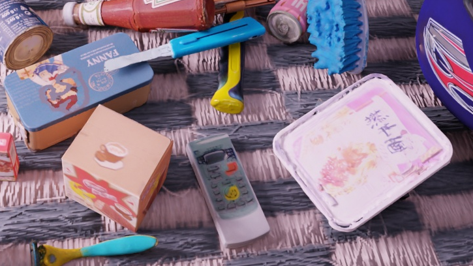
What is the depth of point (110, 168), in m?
0.617
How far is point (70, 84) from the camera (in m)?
0.706
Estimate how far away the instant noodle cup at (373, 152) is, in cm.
70.9
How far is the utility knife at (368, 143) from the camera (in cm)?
75.4
